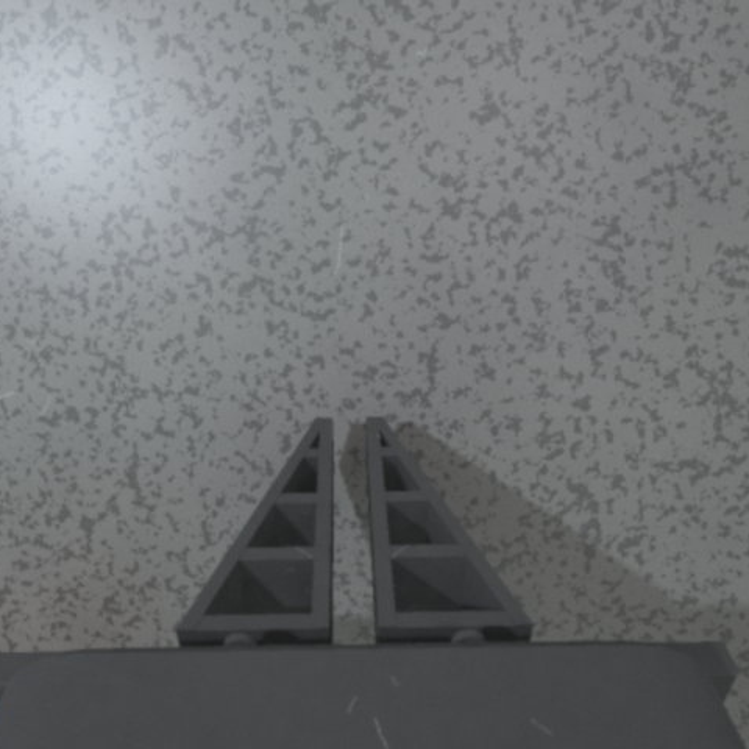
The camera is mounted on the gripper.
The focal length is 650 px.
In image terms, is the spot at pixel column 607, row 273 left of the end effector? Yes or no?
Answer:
no
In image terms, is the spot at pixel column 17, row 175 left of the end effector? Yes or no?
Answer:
yes
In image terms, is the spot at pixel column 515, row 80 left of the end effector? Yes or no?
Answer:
no
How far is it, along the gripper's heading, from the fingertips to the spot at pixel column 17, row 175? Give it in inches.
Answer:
1.4
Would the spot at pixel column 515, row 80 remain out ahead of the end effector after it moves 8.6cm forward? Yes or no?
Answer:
no
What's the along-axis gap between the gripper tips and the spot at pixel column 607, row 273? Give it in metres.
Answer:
0.021
